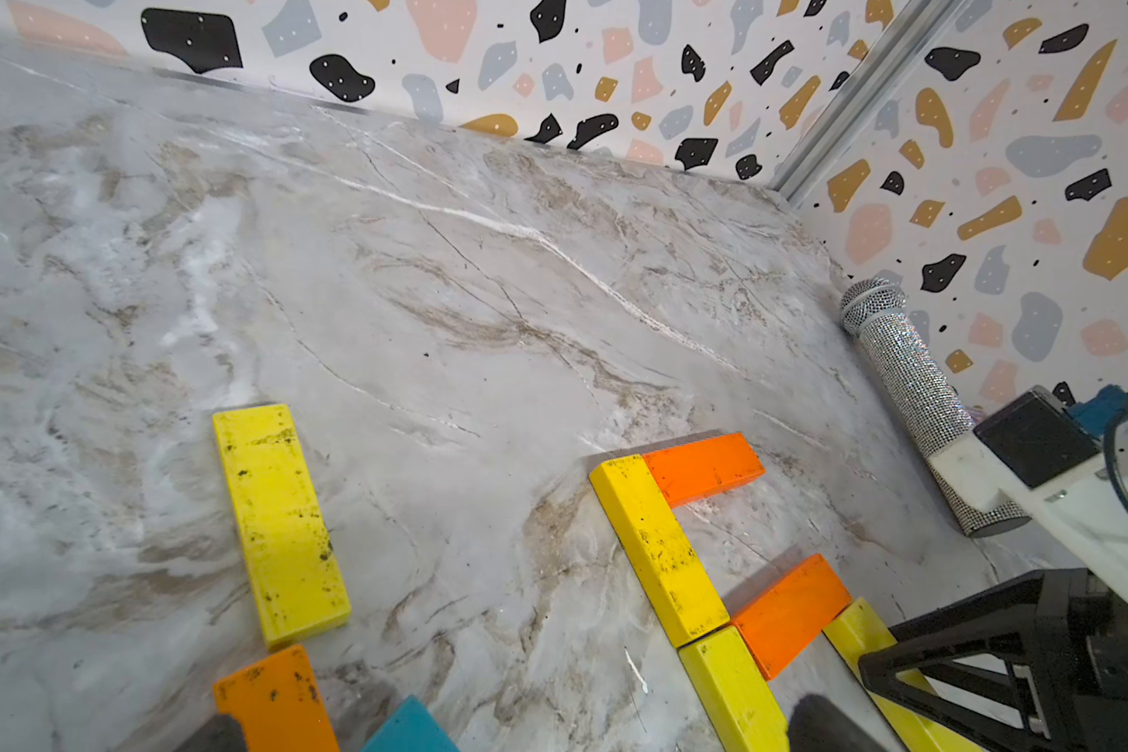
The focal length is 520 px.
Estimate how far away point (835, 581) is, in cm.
29.1
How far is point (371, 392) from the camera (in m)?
0.260
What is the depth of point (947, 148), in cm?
54.0
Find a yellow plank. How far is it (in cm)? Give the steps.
Position in the image: (298, 585)
Opposite edges: (256, 407), (310, 635)
Apparent size = sqrt((310 - 256)^2 + (635 - 407)^2) = 234 px
Actual size ≈ 8.9 cm
Distance = focal length * actual size / apparent size = 520 * 8.9 / 234 = 19.8 cm
